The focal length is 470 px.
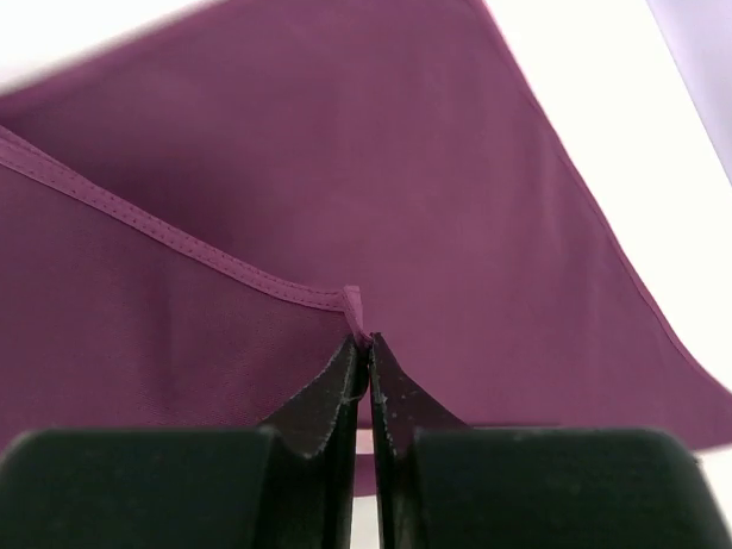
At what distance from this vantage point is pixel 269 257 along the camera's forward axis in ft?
0.715

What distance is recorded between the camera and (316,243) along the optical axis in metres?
0.230

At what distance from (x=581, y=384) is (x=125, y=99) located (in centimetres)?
31.1

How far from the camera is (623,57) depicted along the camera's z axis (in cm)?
36.3

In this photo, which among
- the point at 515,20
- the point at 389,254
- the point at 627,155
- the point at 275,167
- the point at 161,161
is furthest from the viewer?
the point at 627,155

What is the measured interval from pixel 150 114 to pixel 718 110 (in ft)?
1.532

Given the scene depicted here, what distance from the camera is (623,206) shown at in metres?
0.349

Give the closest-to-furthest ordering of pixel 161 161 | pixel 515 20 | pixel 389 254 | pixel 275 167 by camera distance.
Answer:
pixel 161 161 < pixel 275 167 < pixel 389 254 < pixel 515 20

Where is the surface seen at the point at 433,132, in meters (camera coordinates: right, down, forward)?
(0.039, -0.082, 0.269)

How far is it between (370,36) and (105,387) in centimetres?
21.5

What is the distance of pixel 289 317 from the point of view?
212 millimetres

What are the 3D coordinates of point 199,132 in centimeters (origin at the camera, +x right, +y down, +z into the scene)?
(-7.5, -6.3, 20.7)

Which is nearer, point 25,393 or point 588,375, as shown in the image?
point 25,393

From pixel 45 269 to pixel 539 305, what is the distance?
26.5cm

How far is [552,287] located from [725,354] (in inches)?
8.83

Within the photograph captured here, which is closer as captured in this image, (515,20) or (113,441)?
(113,441)

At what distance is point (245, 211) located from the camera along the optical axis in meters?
0.214

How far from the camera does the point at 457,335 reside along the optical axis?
267 millimetres

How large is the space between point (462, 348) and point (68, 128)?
21.8 centimetres

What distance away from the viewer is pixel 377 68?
254 millimetres

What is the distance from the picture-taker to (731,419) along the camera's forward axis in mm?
370

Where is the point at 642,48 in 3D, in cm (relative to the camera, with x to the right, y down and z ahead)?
(22.6, -18.5, 37.6)

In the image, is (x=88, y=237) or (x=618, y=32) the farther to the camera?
(x=618, y=32)
